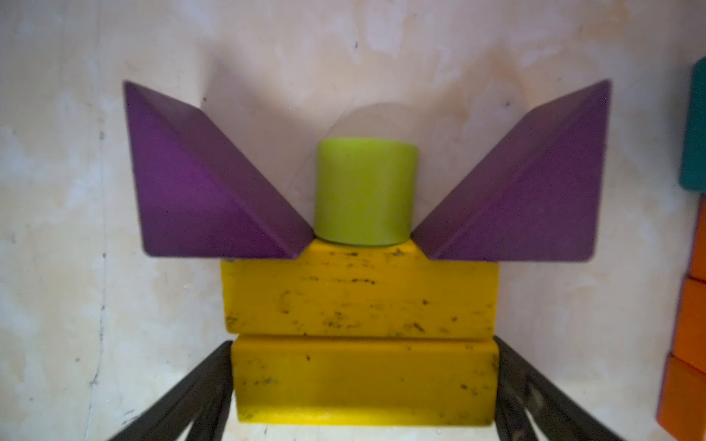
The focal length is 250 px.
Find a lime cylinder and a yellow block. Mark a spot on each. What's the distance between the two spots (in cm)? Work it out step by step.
Lime cylinder: at (366, 169), depth ≈ 7.1 cm
Yellow block: at (305, 380), depth ≈ 8.2 cm
Difference across the image ≈ 6.6 cm
Depth difference = 8.2 − 7.1 = 1.1 cm
Straight-line distance = √(difference across the image² + depth difference²) = √(6.6² + 1.1²) = 6.7 cm
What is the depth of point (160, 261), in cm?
9.8
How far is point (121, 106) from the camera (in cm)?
9.1
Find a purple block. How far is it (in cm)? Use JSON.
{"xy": [520, 210], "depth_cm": 6.1}
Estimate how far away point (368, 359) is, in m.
0.081
